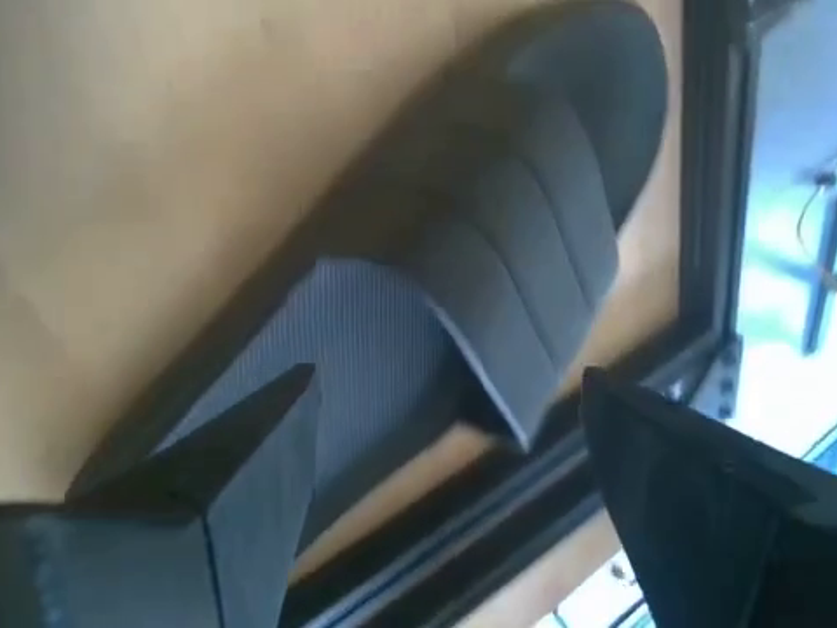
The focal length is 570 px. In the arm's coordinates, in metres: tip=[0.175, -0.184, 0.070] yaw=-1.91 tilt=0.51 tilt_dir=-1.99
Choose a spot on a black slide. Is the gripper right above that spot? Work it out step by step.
Black slide: pixel (408, 330)
Where the gripper would land: (312, 295)
Offset right in the picture ≈ 0.034 m
Offset up in the picture ≈ -0.020 m
Picture right, in the arm's axes = (cos(yaw), sin(yaw)) = (cos(-1.91), sin(-1.91)) = (-0.333, -0.943)
Picture up, in the arm's axes = (-sin(yaw), cos(yaw)) = (0.943, -0.333)
Move = offset right * picture right + offset up * picture up = 0.034 * (-0.333, -0.943) + (-0.020) * (0.943, -0.333) = (-0.030, -0.025) m
Goal = tip + move = (0.175, -0.184) + (-0.030, -0.025) = (0.145, -0.209) m
Length of the move = sqrt((-0.030)^2 + (-0.025)^2) = 0.039 m
Lined up (within 0.02 m)? 0.039 >= 0.02, so no
